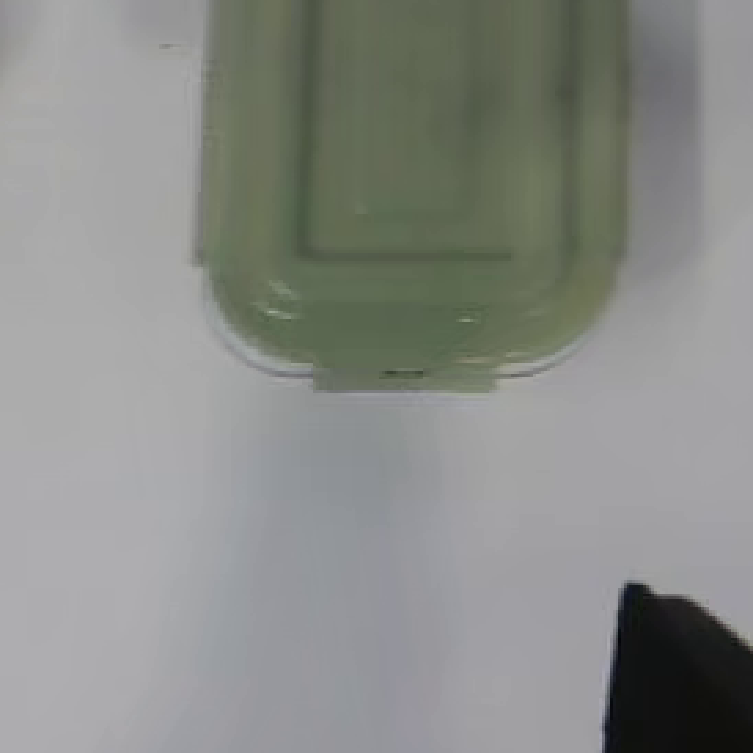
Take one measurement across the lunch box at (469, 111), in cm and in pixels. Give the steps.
Real size ≈ 10.7 cm
Opposite edges: (201, 111), (630, 111)
Size in pixels = 630 - 201 = 429 px
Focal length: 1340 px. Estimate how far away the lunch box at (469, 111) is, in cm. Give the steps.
Distance = focal length · real size / size in pixels = 1340 · 10.7 / 429 = 33.4 cm
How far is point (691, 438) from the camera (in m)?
0.372
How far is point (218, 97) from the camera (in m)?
0.342
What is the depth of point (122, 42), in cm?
40.8
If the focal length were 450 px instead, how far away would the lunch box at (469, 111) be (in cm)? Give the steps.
Distance = focal length · real size / size in pixels = 450 · 10.7 / 429 = 11.2 cm
